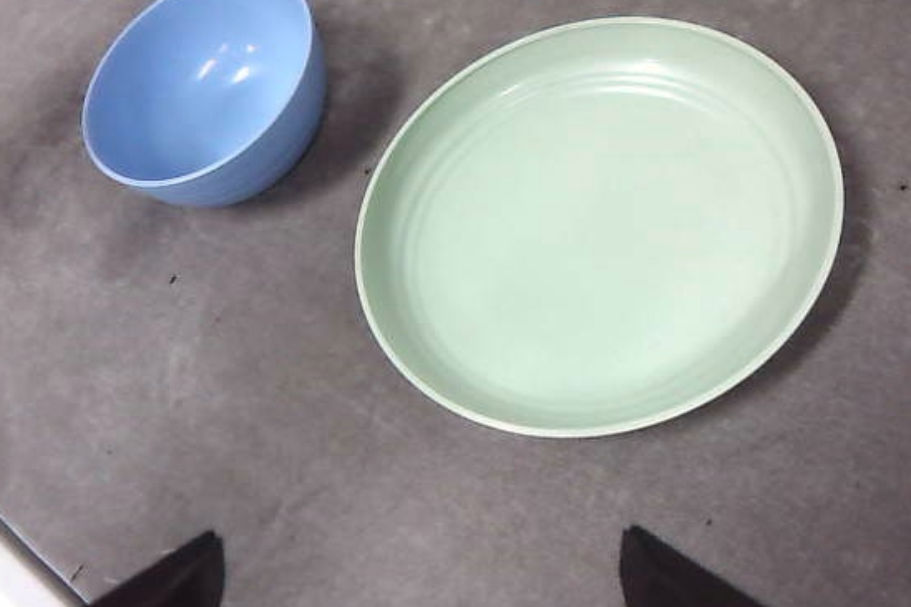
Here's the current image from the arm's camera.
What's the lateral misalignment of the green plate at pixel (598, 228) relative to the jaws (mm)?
Right: 79 mm
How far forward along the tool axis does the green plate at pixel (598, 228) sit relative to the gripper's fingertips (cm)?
23.2 cm
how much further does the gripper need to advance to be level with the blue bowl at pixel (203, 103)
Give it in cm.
36.3 cm
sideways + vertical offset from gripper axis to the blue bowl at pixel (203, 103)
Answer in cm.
Left: 12.8 cm, up: 6.1 cm
